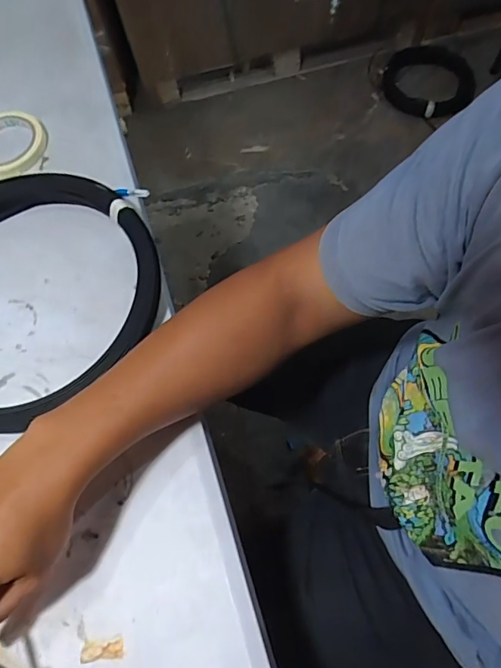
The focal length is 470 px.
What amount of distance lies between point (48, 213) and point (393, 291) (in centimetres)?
40.9

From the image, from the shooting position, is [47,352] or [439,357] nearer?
[439,357]

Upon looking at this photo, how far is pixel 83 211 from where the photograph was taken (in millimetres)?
536

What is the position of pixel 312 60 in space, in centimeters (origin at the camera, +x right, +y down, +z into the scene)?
(21.2, -93.9, 160.3)

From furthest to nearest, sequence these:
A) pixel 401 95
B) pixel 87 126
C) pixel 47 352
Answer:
pixel 401 95, pixel 87 126, pixel 47 352

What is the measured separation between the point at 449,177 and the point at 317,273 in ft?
0.419

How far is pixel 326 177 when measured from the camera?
1.435 metres

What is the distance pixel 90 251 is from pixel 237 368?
234mm

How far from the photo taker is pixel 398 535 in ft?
1.506

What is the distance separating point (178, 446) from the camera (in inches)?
16.38

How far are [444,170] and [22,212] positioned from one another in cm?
46.6

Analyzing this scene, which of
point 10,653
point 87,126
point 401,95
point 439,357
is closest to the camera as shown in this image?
point 439,357

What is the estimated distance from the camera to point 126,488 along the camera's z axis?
409 mm

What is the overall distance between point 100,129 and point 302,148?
1.031 metres

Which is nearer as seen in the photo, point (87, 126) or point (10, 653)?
point (10, 653)

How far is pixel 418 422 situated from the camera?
1.341ft

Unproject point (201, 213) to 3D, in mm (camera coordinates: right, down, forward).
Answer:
(-147, -364, 1410)

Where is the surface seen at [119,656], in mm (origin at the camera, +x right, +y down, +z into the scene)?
(-101, 248, 360)

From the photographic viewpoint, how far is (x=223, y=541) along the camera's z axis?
0.390m

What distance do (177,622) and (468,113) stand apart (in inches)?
16.51

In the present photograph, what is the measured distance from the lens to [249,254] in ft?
4.431

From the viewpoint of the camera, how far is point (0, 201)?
0.513 metres
